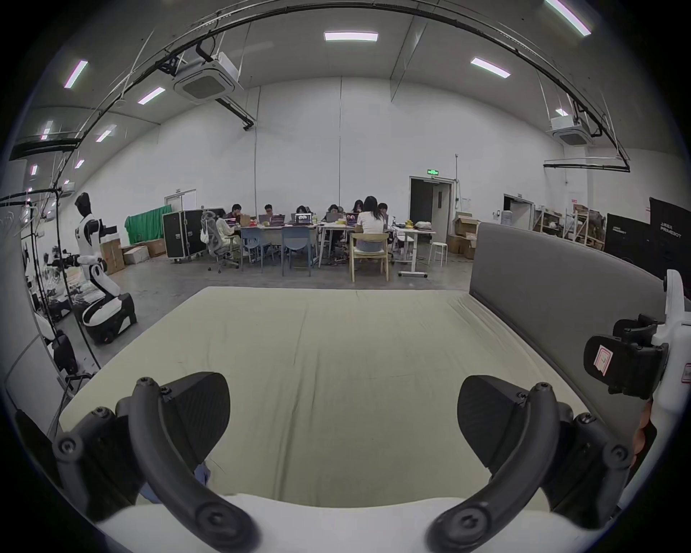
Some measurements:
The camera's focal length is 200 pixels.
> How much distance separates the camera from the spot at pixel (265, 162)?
It's about 5238 mm away.
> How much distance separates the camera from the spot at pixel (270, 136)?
It's about 4967 mm away.
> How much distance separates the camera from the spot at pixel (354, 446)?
It's about 392 mm away.
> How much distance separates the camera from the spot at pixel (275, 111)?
It's about 4686 mm away.
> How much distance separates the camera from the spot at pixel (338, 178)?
It's about 5445 mm away.
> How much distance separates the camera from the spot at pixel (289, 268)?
It's about 3700 mm away.
